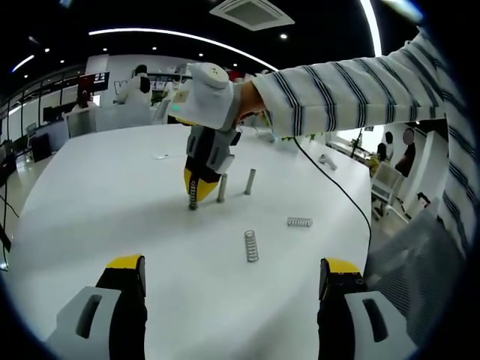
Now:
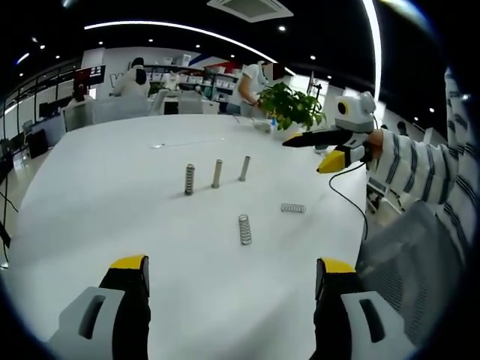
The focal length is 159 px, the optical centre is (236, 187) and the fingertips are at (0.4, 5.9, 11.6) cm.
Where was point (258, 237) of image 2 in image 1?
[264, 253]
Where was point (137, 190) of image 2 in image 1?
[139, 203]
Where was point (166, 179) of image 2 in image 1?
[169, 192]
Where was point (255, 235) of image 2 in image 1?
[261, 252]
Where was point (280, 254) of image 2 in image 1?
[285, 268]
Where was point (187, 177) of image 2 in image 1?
[192, 191]
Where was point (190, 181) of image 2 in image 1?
[195, 195]
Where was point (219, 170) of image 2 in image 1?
[224, 184]
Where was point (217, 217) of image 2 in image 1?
[223, 233]
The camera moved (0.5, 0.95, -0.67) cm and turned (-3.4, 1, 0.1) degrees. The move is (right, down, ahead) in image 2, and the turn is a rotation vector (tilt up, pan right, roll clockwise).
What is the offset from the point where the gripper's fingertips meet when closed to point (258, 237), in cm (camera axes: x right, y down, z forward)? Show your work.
In image 1: (264, 253)
Lens distortion: small
Without the rotation = (264, 253) rotated by (3.4, -1, -0.1) degrees = (261, 242)
Shift in y = 242 - 237 = 5 px, too small to triangulate
Estimated depth ≈ 23.2 cm
Right of the camera ≈ 3.3 cm
Down from the camera ≈ 7.7 cm
From the fingertips = (right, down, depth) - fingertips = (3.3, 7.7, 23.2) - (0.4, 5.9, 11.6) = (2.9, 1.8, 11.6) cm
Is that point where the fingertips would close? no
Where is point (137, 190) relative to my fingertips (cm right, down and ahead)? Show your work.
In image 1: (139, 203)
Lens distortion: too large to triangulate
Estimated depth ≈ 26.1 cm
Right of the camera ≈ -18.8 cm
Down from the camera ≈ 0.7 cm
From the fingertips = (right, down, depth) - fingertips = (-18.8, 0.7, 26.1) - (0.4, 5.9, 11.6) = (-19.2, -5.2, 14.5) cm
Is that point where the fingertips would close? no
